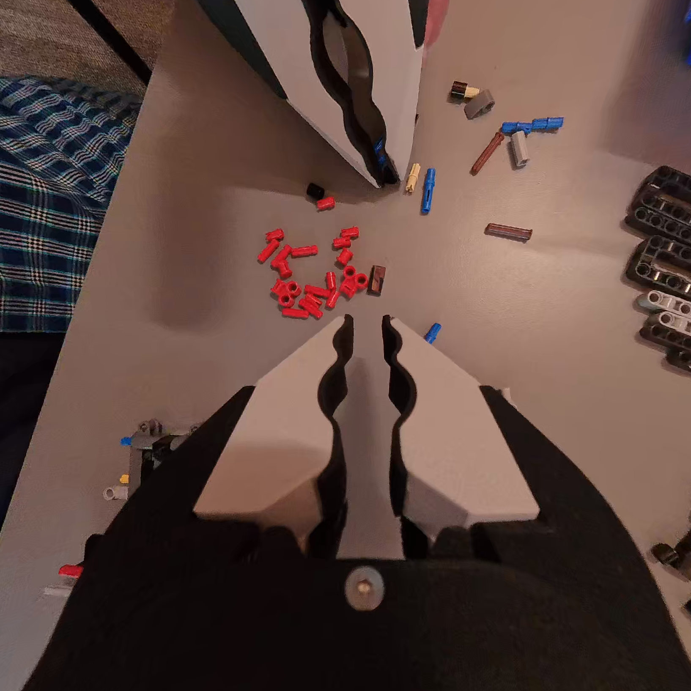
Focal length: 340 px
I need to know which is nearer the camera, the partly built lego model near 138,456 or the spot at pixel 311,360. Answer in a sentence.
The spot at pixel 311,360 is closer.
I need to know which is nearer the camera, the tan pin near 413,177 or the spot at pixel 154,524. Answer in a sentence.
The spot at pixel 154,524 is closer.
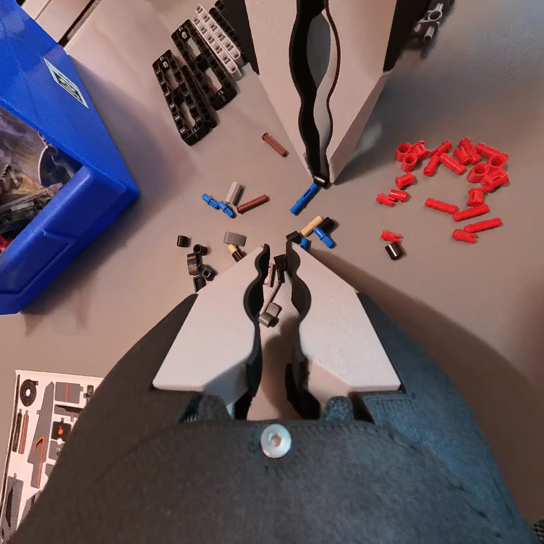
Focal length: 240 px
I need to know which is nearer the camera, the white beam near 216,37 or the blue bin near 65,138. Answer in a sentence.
The blue bin is closer.
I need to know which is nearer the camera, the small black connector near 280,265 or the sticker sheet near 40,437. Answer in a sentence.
The small black connector is closer.
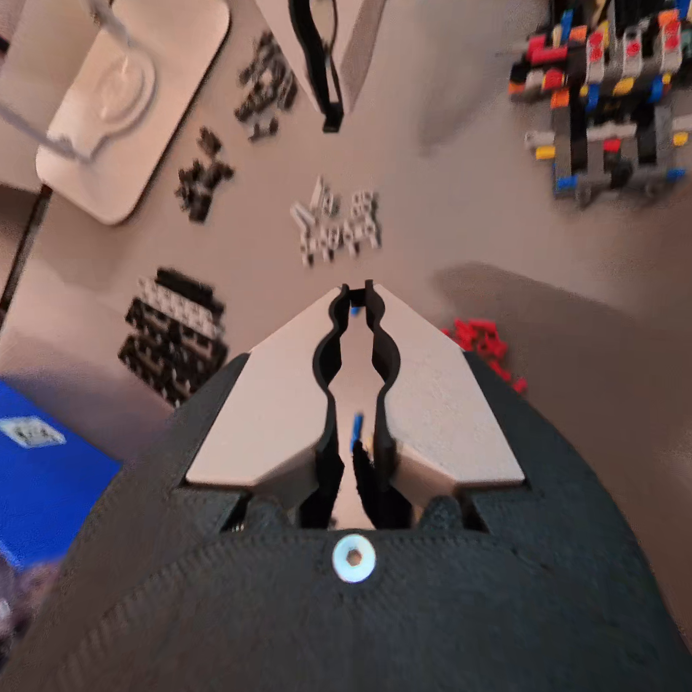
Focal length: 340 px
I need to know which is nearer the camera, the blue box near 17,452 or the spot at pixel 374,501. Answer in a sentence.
The spot at pixel 374,501 is closer.
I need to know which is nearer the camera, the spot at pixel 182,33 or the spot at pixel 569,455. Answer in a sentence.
The spot at pixel 569,455 is closer.
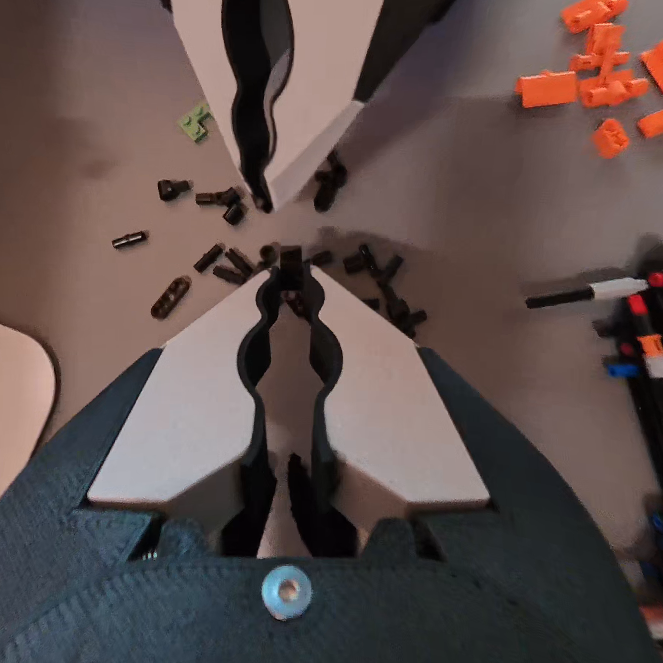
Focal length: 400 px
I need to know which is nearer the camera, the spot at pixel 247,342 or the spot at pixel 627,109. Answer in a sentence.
The spot at pixel 247,342 is closer.
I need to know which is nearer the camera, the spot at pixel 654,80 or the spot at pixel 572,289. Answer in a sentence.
The spot at pixel 572,289 is closer.
